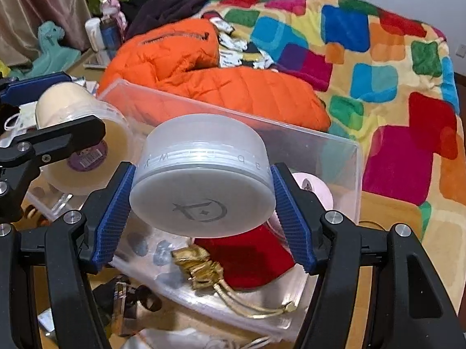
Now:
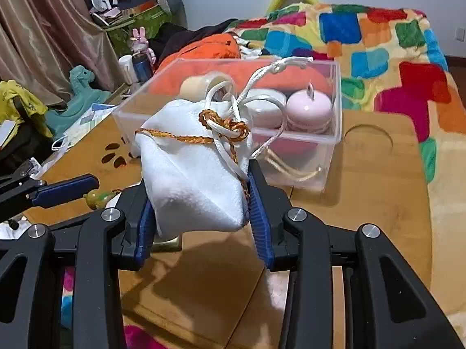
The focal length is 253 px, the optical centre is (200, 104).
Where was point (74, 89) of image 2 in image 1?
[41, 47]
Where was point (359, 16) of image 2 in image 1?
[370, 19]
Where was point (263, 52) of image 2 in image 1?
[248, 47]
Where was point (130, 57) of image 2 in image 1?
[98, 21]
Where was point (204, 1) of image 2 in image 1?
out of view
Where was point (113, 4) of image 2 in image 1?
out of view
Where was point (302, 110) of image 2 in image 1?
hidden
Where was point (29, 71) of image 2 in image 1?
out of view
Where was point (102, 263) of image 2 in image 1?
on the gripper
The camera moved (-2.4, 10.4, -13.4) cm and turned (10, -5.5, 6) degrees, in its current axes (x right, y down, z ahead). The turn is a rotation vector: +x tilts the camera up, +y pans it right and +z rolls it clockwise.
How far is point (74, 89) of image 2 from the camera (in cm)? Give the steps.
Match in image 1: (41, 47)
Lens distortion: too large to triangulate
Depth ≈ 185.1 cm
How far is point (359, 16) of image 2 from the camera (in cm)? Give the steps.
Match in image 1: (370, 19)
Lens distortion: too large to triangulate
Depth ≈ 68.9 cm
